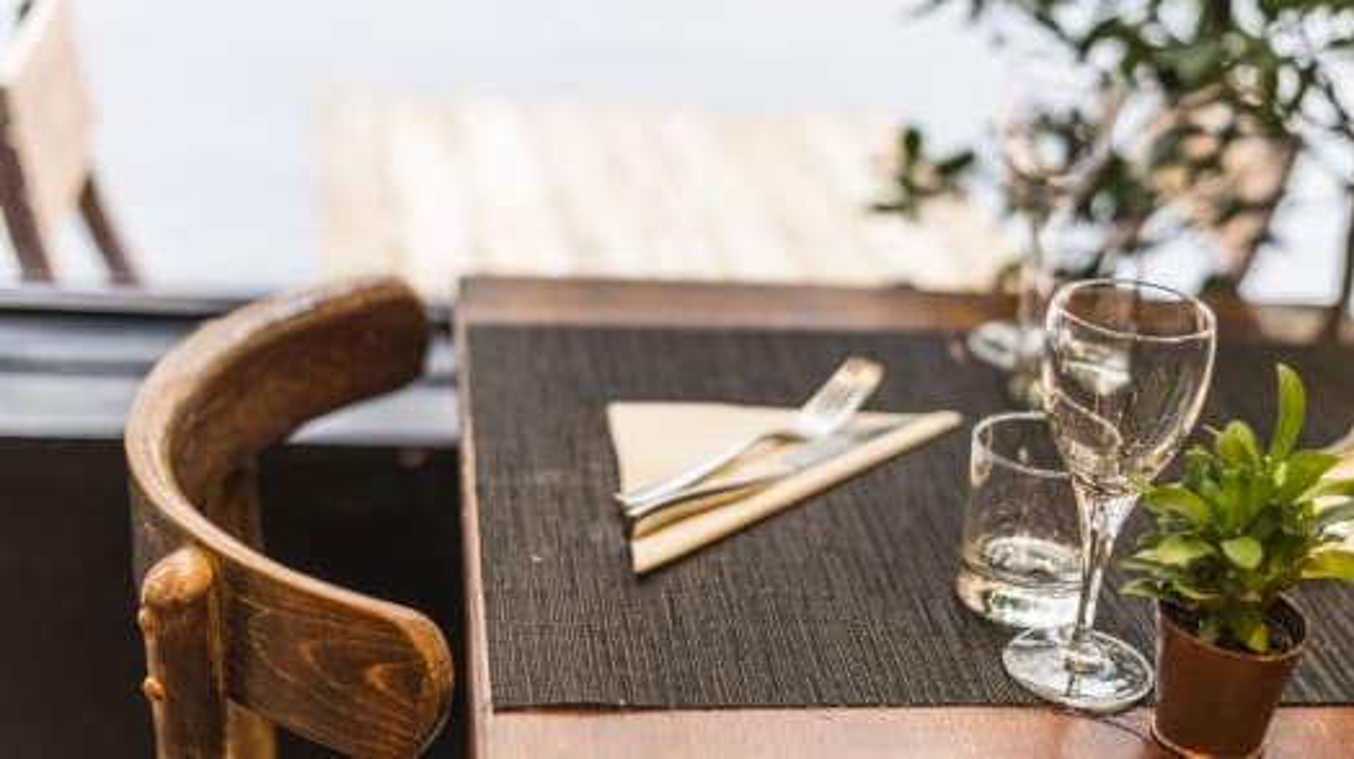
Q1. Is the camera more than 0.6 m away from the fork at [797, 429]? Return a boolean.
A1. True

Q2. Which is nearer in depth, the spot at [786, 349] or the wine glass at [1112, 450]?
A2. The wine glass at [1112, 450].

Q3. What's the camera depth reading for the beige napkin at [722, 427]?
A3. 1.44 m.

Q4. What depth does the camera see the woven placemat at?
A4. 1.34 m.

Q5. So how far away from us is the spot at [908, 522] in this picture?
A5. 1.36 m.

Q6. If I'm looking through this camera, how far away is the knife at [745, 484]?
A6. 1.37 m.

Q7. Is the water glass at [1019, 527] out past 0.9 m from the camera? Return a boolean.
A7. True

